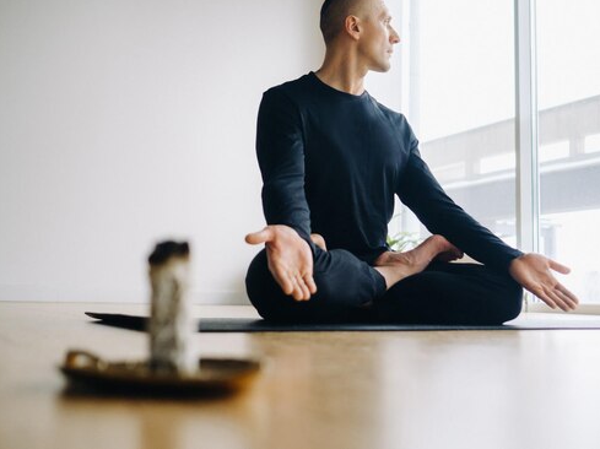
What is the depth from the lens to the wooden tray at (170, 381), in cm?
51.7
